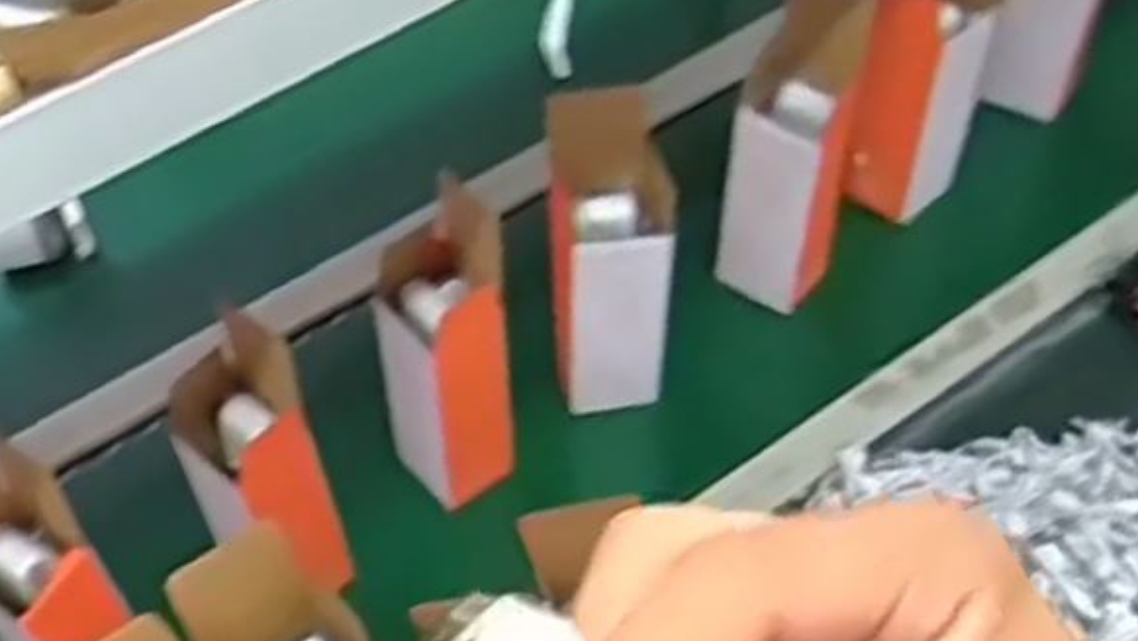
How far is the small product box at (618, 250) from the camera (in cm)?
94.3
